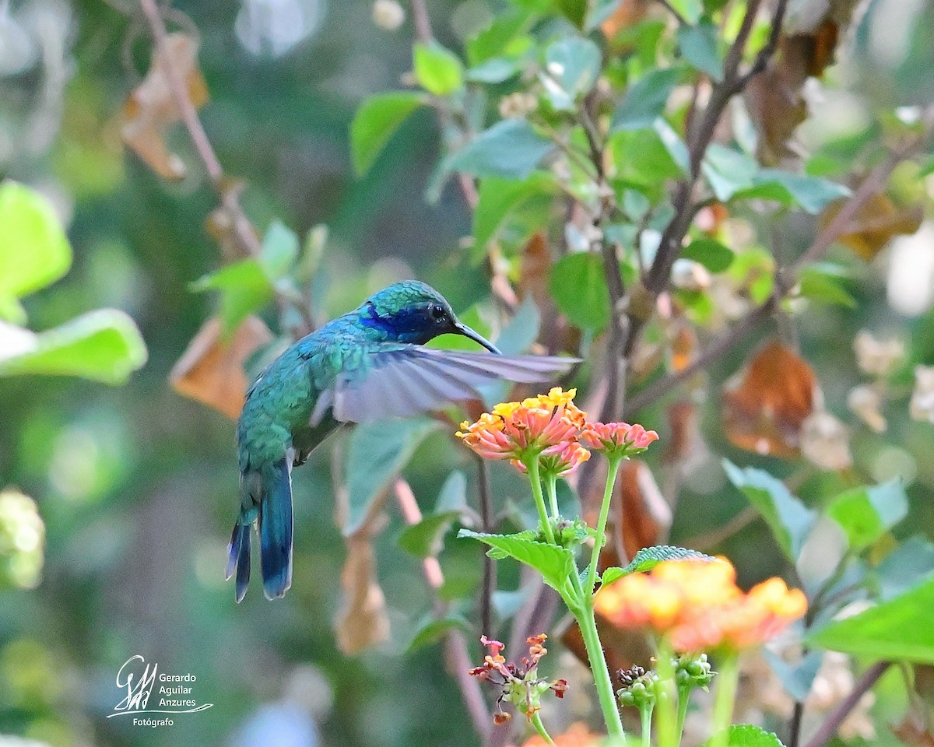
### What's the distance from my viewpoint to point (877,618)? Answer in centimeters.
The depth is 36 cm.

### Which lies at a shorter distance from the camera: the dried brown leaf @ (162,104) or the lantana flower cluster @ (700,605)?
It looks like the lantana flower cluster is nearer.

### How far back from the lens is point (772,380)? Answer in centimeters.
63 cm, roughly.

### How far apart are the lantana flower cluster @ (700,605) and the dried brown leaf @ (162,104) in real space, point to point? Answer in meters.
Estimated: 0.39 m.

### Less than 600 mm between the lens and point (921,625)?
Yes.

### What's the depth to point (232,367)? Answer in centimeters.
Maybe 66 cm.

